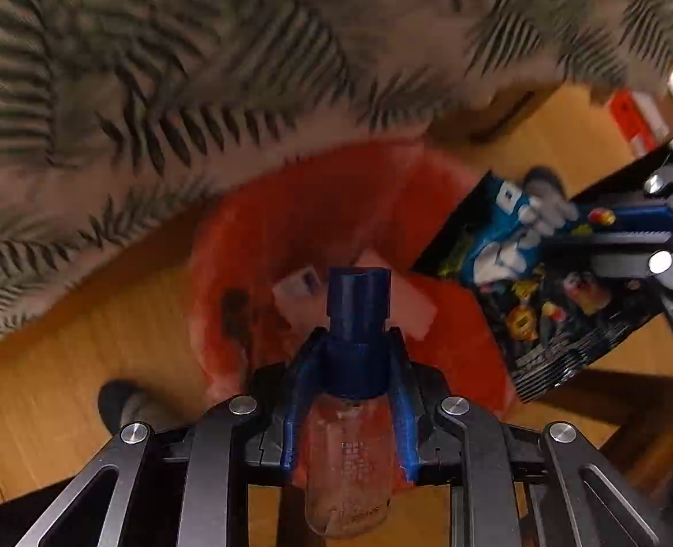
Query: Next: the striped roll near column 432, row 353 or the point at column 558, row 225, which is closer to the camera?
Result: Not in this picture
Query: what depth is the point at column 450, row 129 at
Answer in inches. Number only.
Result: 23.5
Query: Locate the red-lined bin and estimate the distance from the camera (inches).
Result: column 258, row 248, 13.3 in
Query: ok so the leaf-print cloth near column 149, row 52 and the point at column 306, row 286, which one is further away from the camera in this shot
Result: point at column 306, row 286
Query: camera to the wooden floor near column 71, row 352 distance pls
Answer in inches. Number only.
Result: 19.8
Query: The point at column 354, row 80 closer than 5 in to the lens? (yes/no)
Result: No
